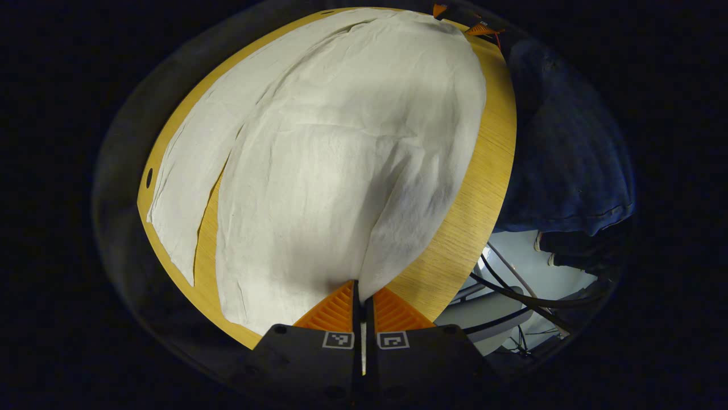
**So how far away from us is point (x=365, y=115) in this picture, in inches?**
It's about 5.0in away.

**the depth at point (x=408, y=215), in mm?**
The camera is 119mm from point (x=408, y=215).

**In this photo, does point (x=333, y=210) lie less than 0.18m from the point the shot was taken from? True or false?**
true

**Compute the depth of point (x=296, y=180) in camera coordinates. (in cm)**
Its depth is about 12.9cm.

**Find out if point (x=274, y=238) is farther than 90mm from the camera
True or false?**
true

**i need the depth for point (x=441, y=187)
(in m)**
Point (x=441, y=187) sits about 0.119m away.

